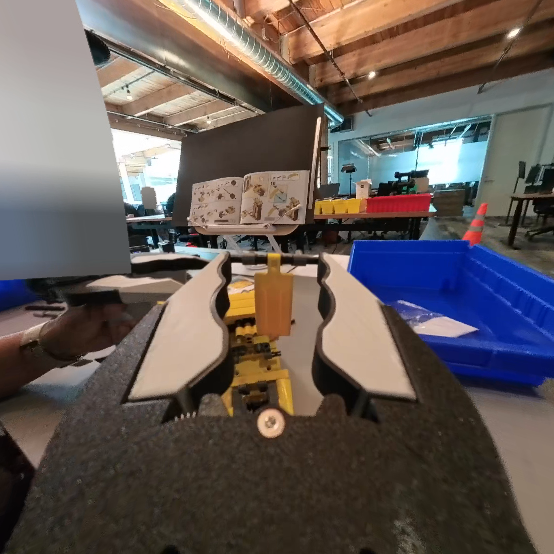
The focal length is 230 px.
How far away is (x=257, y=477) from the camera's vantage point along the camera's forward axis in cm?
4.4

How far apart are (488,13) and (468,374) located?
606.8 centimetres

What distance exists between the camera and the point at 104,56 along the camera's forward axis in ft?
4.981

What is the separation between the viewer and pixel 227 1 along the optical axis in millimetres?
2835

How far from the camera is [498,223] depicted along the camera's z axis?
190.53 inches

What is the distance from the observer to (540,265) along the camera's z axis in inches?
99.98

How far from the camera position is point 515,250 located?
3137 millimetres

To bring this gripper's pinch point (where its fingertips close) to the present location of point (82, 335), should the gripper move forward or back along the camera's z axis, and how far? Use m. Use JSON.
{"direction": "forward", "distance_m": 0.092}

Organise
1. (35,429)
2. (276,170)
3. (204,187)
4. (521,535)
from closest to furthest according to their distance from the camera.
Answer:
(521,535) < (35,429) < (276,170) < (204,187)

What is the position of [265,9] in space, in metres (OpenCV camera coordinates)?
(-0.139, -3.257, 2.826)

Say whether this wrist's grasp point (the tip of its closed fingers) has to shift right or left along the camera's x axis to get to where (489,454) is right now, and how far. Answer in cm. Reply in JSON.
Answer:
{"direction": "right", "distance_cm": 4.6}

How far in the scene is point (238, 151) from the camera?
2.021 feet

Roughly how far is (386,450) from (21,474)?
332 millimetres

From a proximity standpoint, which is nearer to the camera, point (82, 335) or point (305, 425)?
point (305, 425)

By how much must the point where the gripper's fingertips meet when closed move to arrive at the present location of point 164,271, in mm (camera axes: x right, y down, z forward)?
(-131, 8, 119)

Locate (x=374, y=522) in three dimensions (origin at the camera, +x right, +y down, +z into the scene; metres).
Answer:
(0.016, 0.041, 0.039)

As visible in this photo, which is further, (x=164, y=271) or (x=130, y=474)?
(x=164, y=271)

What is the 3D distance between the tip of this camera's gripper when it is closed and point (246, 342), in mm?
114

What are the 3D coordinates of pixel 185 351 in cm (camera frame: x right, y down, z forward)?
(-2.9, 2.3, 7.3)

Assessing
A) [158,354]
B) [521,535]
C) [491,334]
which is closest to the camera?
[521,535]

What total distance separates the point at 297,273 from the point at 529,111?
7.730 meters

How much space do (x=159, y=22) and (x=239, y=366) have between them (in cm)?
375.3

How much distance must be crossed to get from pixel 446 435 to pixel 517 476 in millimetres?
210

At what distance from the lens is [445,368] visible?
0.226 ft

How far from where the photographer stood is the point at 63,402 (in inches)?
10.49

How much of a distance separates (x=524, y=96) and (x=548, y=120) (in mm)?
717

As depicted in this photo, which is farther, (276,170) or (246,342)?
(276,170)
